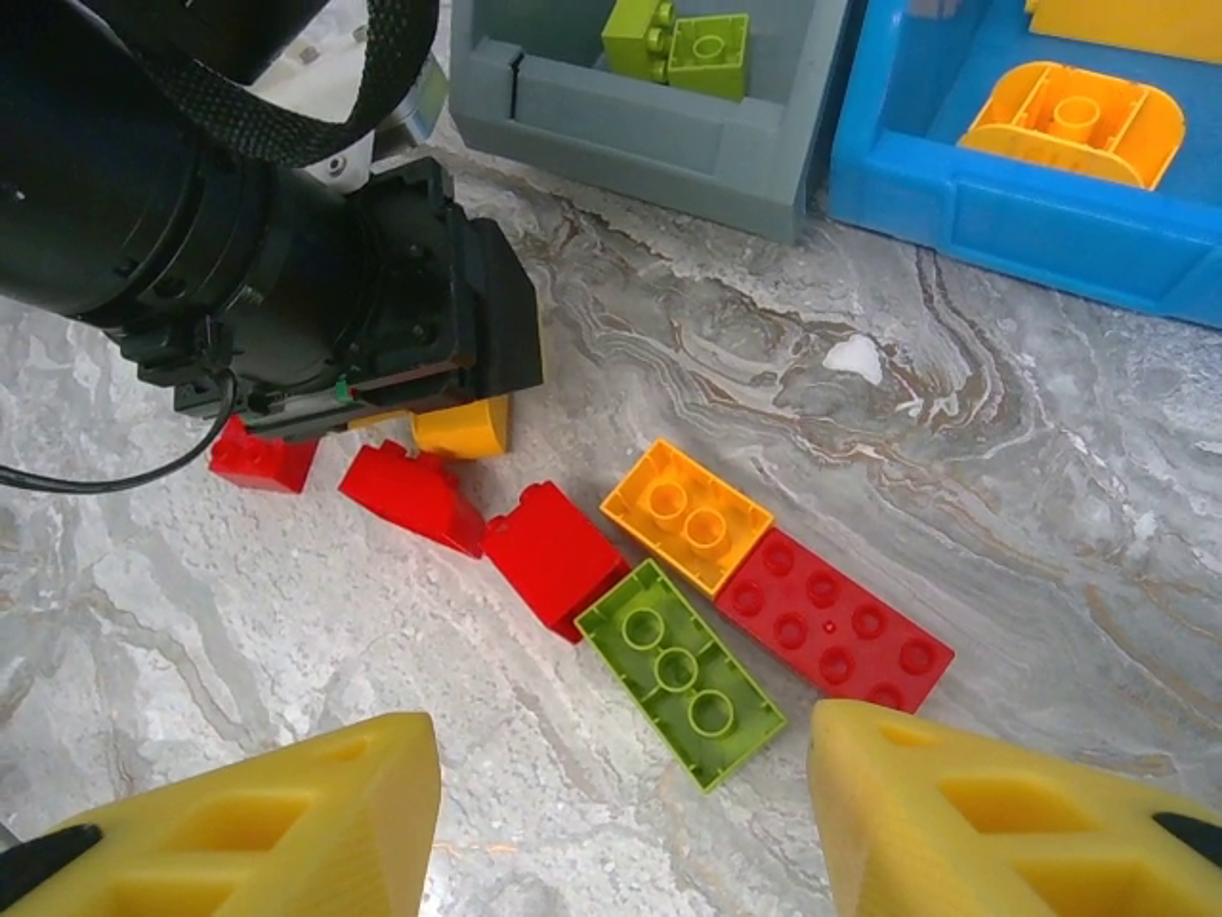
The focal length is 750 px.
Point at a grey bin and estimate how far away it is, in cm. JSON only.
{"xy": [537, 100], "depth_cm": 28.6}
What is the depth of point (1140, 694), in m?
0.211
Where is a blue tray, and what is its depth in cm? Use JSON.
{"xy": [1138, 249], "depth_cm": 21.5}
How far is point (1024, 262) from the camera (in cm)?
24.1
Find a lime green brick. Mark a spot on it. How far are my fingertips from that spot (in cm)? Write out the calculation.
Where the fingertips would meet: pixel (622, 741), depth: about 9.3 cm
Lime green brick: pixel (711, 711), depth: about 21.8 cm
Forward = object depth - fingertip depth = 21.8 - 9.3 = 12.5 cm
Right of the fingertips: about 2.7 cm
Down from the fingertips: about 3.8 cm
Distance = sqrt(forward^2 + right^2 + down^2) = sqrt(12.5^2 + 2.7^2 + 3.8^2) = 13.3 cm
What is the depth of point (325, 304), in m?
0.184
